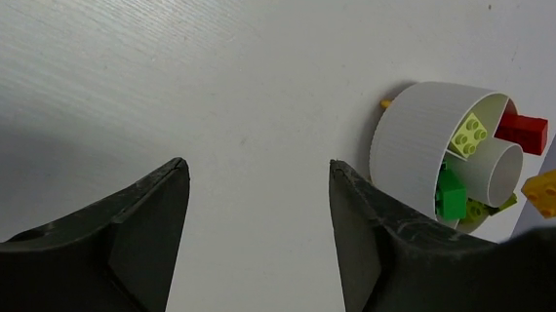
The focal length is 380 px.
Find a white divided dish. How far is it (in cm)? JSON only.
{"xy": [417, 129], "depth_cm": 34.7}
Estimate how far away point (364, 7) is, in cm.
35.9
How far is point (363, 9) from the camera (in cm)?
35.8
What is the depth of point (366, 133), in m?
0.41
